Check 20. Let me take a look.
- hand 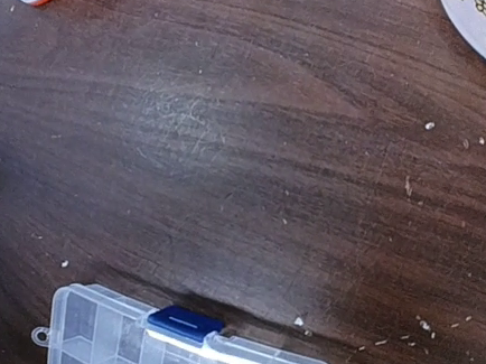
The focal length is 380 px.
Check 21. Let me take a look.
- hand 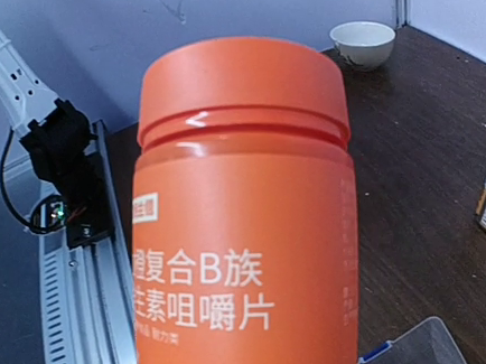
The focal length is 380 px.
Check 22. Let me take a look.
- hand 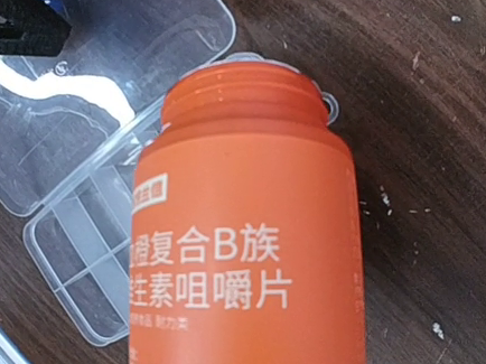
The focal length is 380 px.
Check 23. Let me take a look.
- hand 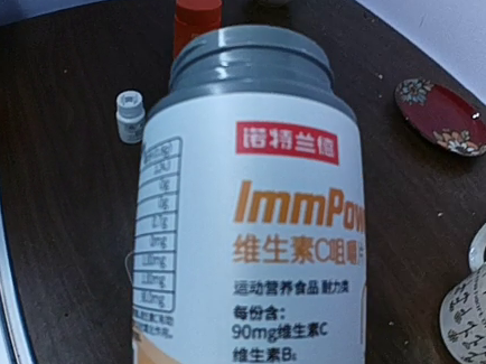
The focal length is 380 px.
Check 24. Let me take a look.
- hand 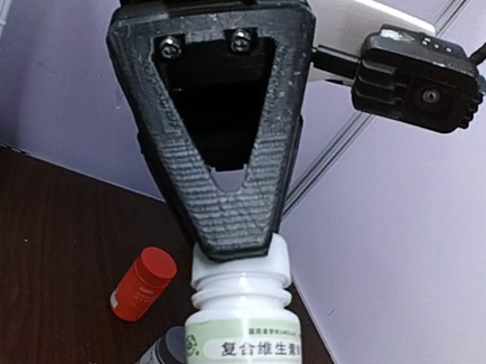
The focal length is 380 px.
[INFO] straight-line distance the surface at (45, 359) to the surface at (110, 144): 18.2 inches.
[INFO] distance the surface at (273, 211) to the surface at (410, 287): 27.9 inches.
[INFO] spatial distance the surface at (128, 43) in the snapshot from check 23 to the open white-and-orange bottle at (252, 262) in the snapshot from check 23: 20.6 inches.
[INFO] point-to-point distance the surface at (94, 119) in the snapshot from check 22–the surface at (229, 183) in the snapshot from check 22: 4.4 inches.
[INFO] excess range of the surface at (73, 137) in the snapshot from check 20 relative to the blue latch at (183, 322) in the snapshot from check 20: 1.9 inches.
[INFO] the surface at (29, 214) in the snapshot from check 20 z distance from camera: 7.6 inches.
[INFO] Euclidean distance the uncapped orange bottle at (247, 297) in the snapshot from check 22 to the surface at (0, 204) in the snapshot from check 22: 6.8 inches.
